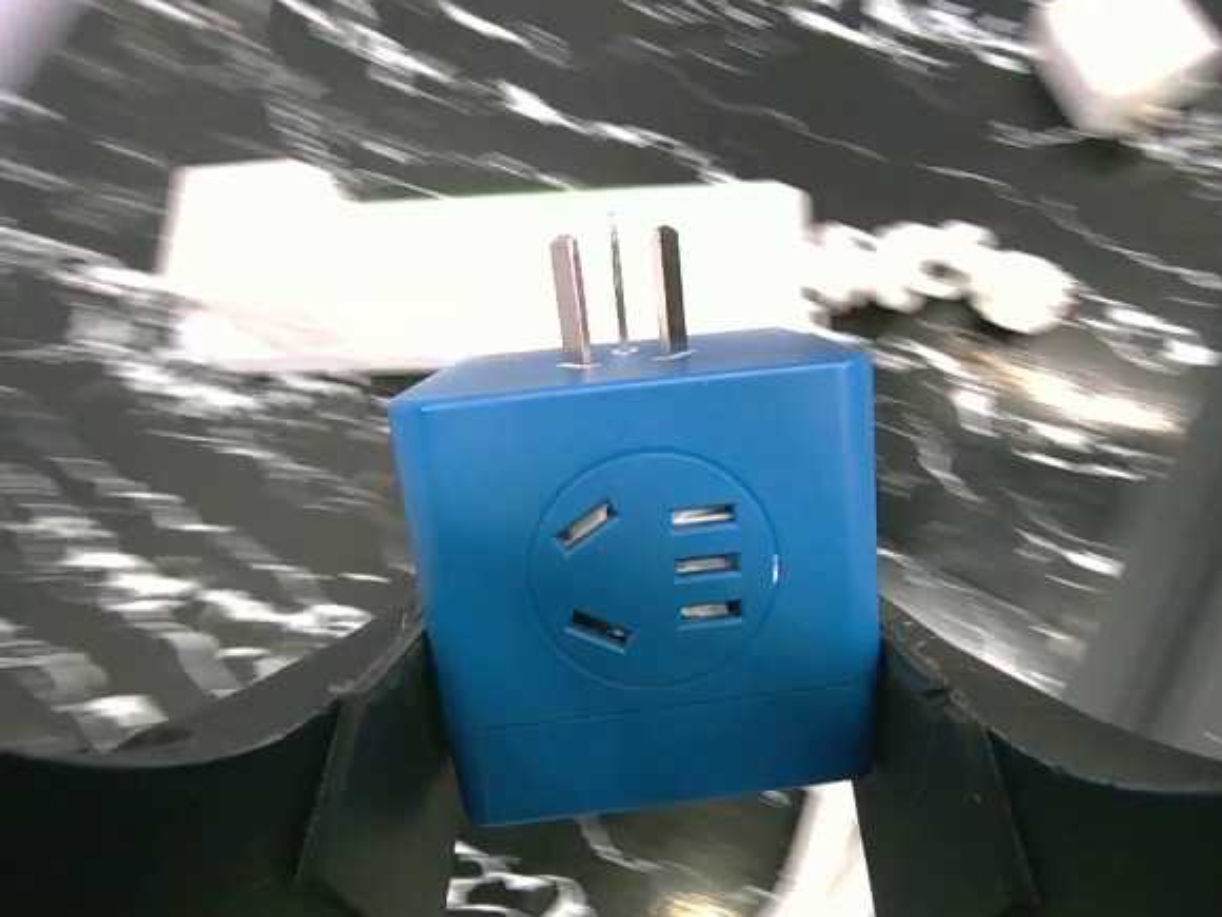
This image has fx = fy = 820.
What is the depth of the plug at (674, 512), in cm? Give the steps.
True span ~ 5.6 cm
Edges: (414, 545), (872, 488)
Span in pixels = sqrt((872 - 414)**2 + (545 - 488)**2) = 462 px
Depth = focal length * true span / span in pixels = 820 * 5.6 / 462 = 9.9 cm
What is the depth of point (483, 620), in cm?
10.1
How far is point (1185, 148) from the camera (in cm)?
38.2
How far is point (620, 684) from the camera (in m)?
0.105
